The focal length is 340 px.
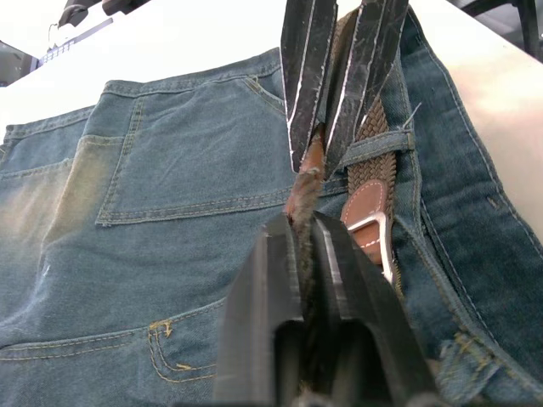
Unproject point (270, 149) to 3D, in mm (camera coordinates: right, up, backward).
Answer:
(-1, 39, -244)

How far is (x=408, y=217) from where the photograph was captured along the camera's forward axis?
173mm

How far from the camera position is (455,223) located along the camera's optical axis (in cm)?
16.9

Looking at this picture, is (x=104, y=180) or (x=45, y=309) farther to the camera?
(x=104, y=180)

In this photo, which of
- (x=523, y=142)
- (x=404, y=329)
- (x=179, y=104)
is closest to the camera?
(x=404, y=329)

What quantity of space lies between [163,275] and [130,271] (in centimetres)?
3.0

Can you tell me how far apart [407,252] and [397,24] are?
10.9cm

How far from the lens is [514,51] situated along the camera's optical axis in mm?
203

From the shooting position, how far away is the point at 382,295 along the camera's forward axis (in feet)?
0.217

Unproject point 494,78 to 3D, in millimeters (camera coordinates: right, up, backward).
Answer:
(137, 77, -202)

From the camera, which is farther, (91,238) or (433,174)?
(91,238)

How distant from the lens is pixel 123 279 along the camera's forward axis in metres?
0.235

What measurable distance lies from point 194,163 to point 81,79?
0.268m

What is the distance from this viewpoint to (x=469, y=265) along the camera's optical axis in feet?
0.523

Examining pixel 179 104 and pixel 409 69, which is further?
pixel 179 104

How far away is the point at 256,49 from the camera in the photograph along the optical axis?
30.9cm

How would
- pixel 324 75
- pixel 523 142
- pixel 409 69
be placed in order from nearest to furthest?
pixel 324 75
pixel 523 142
pixel 409 69

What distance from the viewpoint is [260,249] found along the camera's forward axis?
0.244 ft

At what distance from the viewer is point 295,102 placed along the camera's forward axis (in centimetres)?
9.3

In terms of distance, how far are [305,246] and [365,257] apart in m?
0.014

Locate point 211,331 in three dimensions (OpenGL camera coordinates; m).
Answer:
(-0.035, -0.074, -0.193)

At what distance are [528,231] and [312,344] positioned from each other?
0.141 meters

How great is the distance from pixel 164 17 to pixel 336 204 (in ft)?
1.188
